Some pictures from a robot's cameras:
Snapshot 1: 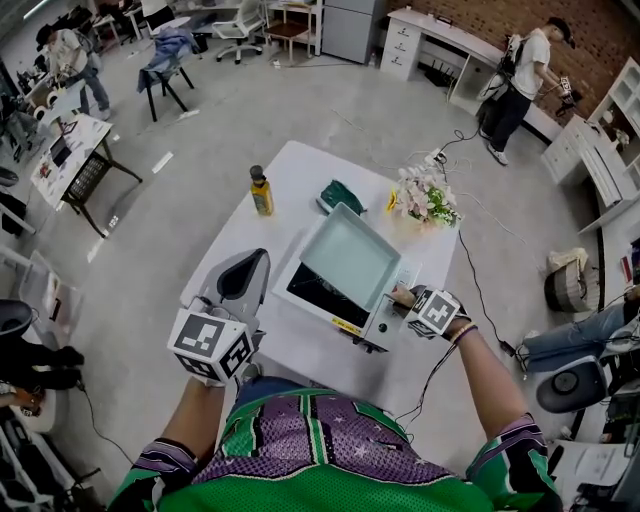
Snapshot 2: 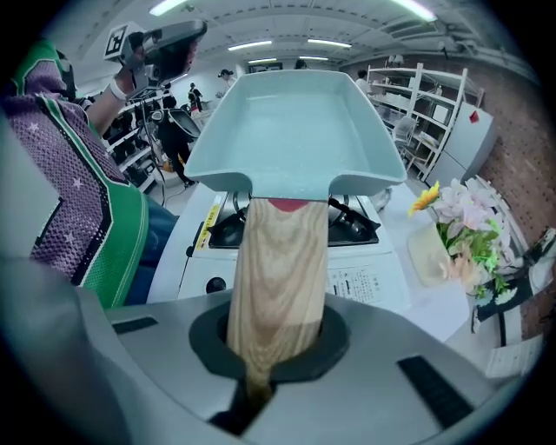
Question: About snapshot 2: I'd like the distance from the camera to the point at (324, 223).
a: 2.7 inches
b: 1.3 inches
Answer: a: 2.7 inches

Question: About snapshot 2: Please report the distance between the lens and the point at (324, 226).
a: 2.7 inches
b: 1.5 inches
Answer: a: 2.7 inches

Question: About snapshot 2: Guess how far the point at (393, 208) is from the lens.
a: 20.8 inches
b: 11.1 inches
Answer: b: 11.1 inches

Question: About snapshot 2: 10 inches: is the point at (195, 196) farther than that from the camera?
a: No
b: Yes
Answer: b: Yes

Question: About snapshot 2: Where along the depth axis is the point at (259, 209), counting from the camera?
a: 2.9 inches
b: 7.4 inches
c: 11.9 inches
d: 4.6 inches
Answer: a: 2.9 inches

